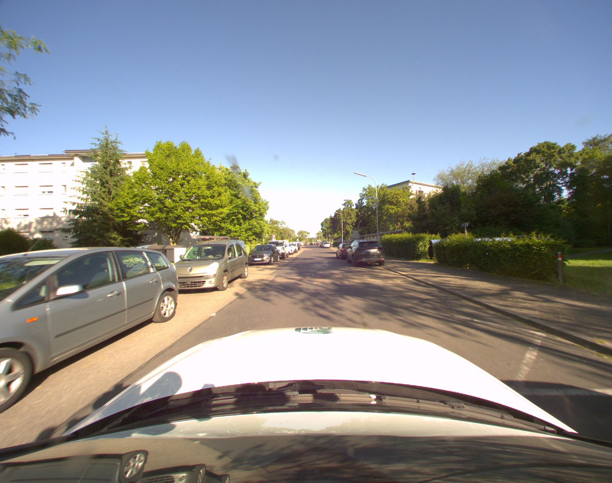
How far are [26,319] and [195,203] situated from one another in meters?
19.0

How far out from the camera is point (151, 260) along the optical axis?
15.5 ft

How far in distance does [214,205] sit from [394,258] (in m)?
15.8

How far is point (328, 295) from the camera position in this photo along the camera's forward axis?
668cm

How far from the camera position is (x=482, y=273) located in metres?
9.38

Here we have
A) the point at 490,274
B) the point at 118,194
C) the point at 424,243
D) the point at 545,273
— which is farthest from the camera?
the point at 118,194

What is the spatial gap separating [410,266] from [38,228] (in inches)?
1586

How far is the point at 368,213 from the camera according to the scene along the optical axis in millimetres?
56095

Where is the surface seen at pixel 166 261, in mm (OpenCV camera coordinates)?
(-3240, 481, 5152)

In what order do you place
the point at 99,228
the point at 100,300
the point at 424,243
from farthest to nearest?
1. the point at 99,228
2. the point at 424,243
3. the point at 100,300

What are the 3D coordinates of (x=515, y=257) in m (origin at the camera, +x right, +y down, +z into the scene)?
(7.18, 0.60, 8.02)

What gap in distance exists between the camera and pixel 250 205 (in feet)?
87.1

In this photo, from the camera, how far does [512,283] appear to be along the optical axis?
7.29 m

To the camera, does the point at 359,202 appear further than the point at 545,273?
Yes

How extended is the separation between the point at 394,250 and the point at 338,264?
5.96 m

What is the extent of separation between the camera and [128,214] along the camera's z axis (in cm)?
1741

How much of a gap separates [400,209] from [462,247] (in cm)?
3838

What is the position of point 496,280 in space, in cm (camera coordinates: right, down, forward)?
(660, 140, 812)

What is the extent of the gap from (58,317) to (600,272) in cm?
1325

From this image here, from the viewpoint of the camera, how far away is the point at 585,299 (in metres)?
5.30

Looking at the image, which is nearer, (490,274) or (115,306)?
(115,306)

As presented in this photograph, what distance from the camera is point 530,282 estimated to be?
23.8ft
